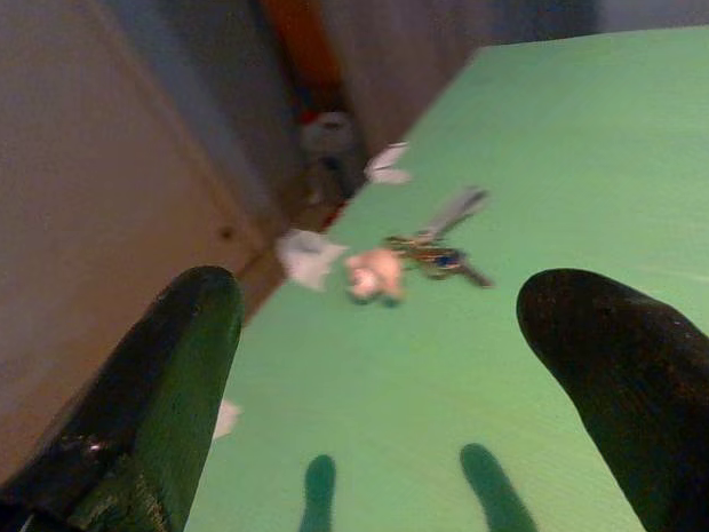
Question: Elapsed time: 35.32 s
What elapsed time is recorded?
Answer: The recorded elapsed time is 35.32 s.

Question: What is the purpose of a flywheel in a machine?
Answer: A flywheel stores rotational energy and helps to keep the speed of a machine steady.

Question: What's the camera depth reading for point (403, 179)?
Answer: 37.2cm

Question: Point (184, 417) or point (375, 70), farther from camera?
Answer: point (375, 70)

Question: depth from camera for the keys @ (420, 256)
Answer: 29.5cm

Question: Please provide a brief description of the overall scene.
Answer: A green surface extends into the distance between two dark gripper fingers, with a bunch of keys and a small pinkish object resting near its left edge. Several pieces of white material lie along that edge. The area beyond it is dim and blurred, with brownish and greyish surfaces.

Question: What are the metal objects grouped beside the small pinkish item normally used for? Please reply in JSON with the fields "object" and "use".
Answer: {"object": "keys", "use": "opening and closing locks"}

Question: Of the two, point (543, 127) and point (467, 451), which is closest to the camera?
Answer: point (467, 451)

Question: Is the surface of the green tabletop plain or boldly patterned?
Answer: The green tabletop is largely plain, with no bold pattern.

